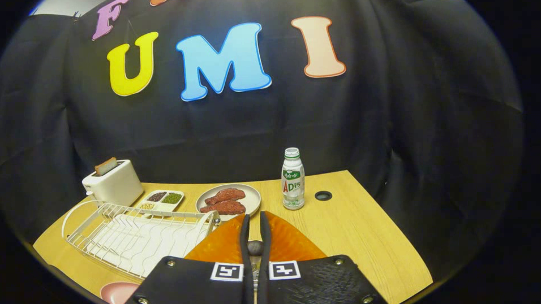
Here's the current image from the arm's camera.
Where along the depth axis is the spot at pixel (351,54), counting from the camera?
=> Roughly 563 mm from the viewpoint.
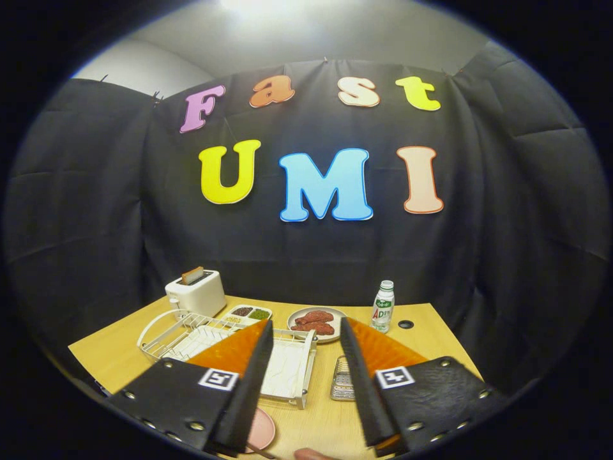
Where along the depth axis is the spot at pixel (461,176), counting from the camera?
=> Roughly 639 mm from the viewpoint.
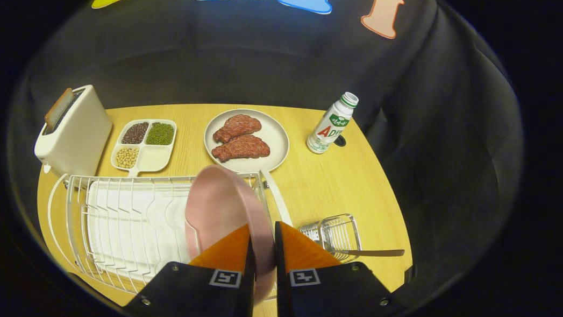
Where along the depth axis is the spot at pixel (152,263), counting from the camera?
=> Roughly 183 mm from the viewpoint.
